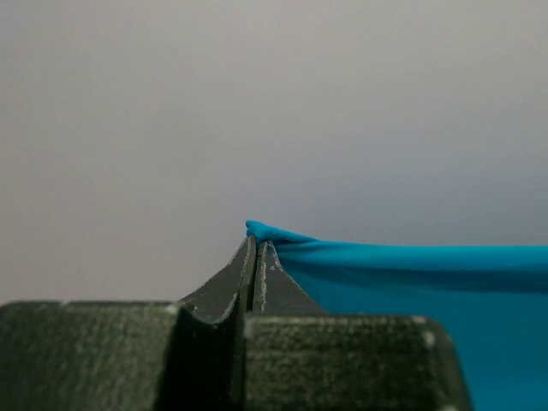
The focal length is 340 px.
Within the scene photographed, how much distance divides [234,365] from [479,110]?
0.21 meters

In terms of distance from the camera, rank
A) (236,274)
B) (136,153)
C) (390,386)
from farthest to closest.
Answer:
(136,153)
(236,274)
(390,386)

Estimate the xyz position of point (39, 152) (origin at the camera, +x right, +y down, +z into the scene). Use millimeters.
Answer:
(-173, -41, 246)

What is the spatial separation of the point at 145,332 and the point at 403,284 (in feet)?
0.57

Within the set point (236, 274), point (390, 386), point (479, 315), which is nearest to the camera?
point (390, 386)

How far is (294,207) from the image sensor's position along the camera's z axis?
0.22m

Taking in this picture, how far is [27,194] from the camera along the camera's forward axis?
0.25 meters

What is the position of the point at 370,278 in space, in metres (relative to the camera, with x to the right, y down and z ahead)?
(0.053, 0.039, 0.182)

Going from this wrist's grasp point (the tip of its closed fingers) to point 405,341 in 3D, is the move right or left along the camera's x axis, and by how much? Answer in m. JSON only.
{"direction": "right", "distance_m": 0.019}

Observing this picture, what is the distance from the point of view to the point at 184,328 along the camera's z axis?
3.9cm

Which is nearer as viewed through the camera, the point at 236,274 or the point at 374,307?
the point at 236,274

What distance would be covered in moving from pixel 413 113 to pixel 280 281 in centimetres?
15.9

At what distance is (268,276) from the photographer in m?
0.10

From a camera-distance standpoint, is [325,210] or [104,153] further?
[104,153]

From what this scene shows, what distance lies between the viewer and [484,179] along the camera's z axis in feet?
0.66

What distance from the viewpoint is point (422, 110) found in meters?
0.20

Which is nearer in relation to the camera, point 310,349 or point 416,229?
point 310,349

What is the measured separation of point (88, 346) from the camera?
1.23 inches

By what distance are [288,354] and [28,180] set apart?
28.7cm

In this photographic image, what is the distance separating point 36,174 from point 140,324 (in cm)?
27.1

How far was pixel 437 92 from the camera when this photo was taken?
0.20 meters

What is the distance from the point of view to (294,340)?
0.104 ft

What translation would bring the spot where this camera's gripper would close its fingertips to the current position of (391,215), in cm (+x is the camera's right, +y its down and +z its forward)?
(8.0, -1.3, 6.0)

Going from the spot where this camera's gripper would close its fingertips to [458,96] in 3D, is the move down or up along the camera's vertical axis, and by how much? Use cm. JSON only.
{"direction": "up", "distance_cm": 8.6}

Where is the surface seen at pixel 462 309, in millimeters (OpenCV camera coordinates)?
(104, 56, 181)

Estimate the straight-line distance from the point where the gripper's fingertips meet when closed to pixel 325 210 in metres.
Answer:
0.08

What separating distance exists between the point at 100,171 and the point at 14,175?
73mm
